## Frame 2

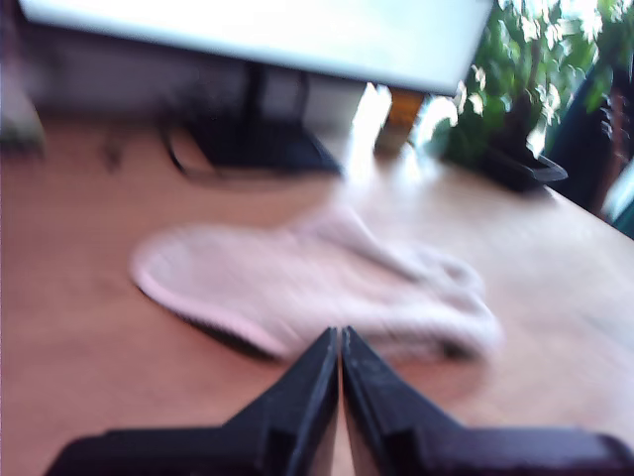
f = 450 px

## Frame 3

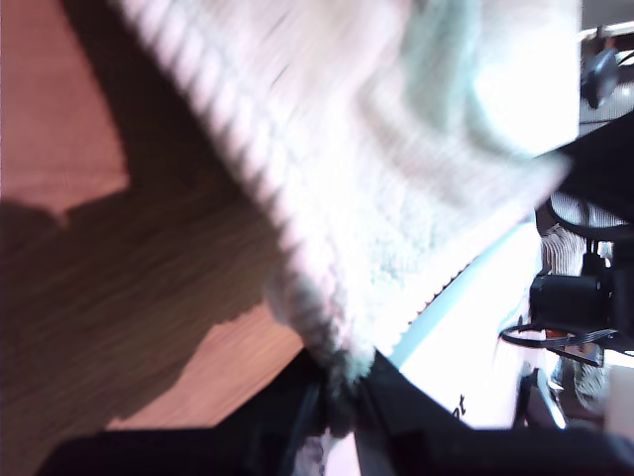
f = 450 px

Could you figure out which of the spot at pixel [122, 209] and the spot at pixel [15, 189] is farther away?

The spot at pixel [122, 209] is further away.

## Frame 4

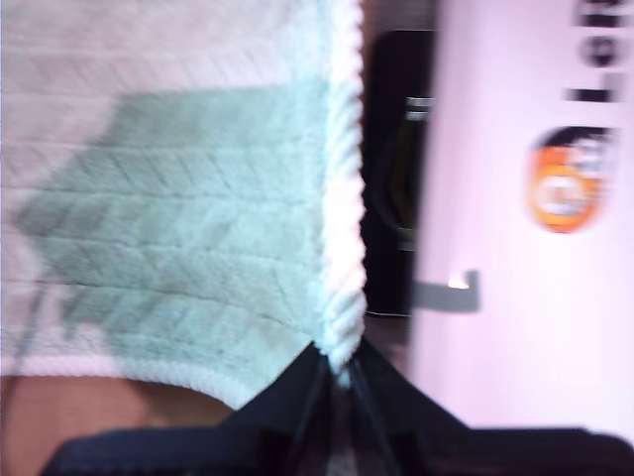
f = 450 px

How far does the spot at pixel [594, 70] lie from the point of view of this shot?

The spot at pixel [594, 70] sits about 19.8 centimetres away.

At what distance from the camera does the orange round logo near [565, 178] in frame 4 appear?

The depth is 20.0 centimetres.

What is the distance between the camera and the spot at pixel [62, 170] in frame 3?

I'd say 11.9 centimetres.

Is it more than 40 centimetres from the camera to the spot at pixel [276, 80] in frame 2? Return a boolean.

true

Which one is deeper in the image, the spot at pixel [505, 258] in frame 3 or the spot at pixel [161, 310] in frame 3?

The spot at pixel [505, 258] in frame 3 is the more distant one.

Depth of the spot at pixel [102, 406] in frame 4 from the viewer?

Roughly 21.5 centimetres from the viewpoint.

